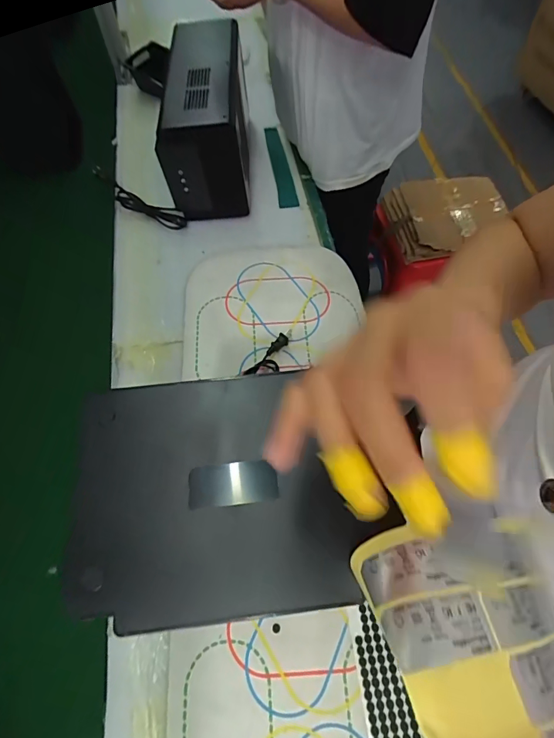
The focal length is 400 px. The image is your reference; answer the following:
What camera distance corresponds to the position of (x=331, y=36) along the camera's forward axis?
0.645 meters

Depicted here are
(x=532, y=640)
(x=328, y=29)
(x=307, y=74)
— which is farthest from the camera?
(x=307, y=74)

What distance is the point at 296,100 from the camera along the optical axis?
0.839 m

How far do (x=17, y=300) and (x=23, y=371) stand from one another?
11.7 cm

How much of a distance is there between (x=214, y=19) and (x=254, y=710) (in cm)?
111.2

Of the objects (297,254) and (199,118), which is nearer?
(199,118)

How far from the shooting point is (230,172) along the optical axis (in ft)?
2.398

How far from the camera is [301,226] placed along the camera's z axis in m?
0.819

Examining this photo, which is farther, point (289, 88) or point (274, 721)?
point (289, 88)

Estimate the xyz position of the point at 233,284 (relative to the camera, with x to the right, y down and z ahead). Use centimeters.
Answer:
(-8.0, -15.8, 74.7)

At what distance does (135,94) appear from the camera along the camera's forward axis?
1.029 metres

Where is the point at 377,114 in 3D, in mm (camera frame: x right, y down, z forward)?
(193, -488, 770)

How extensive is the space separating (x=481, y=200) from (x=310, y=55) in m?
0.631

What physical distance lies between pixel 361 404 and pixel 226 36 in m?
0.901

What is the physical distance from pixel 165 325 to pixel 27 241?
0.778ft

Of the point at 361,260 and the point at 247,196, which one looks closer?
the point at 247,196

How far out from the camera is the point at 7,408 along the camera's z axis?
0.650m

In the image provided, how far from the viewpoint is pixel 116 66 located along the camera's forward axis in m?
1.055

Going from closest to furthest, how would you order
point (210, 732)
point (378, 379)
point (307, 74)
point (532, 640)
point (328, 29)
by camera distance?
1. point (378, 379)
2. point (532, 640)
3. point (210, 732)
4. point (328, 29)
5. point (307, 74)

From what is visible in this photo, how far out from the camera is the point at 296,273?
75.6cm

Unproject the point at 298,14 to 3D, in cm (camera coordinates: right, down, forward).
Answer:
(3.6, -59.8, 67.7)

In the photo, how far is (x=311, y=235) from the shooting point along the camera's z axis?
31.75 inches

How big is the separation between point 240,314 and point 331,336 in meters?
0.167
